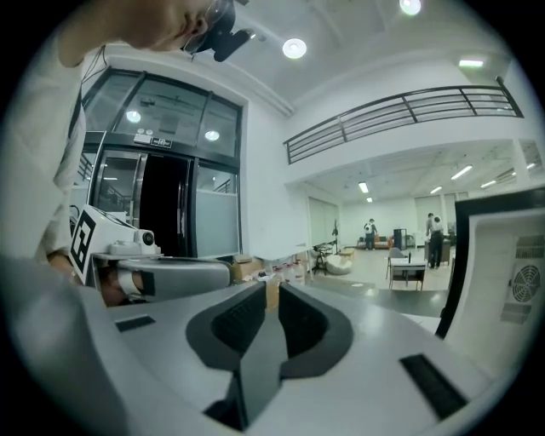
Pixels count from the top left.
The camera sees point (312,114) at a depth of 2.9 meters.
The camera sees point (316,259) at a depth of 4.0 meters.
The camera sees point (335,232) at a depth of 5.1 meters.
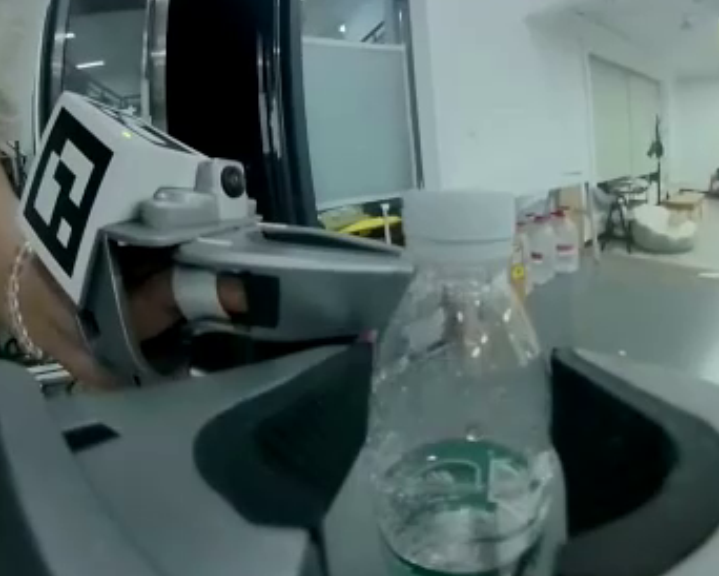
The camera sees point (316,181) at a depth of 2.3 meters.
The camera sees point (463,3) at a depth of 1.8 meters.
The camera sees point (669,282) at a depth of 1.6 meters.
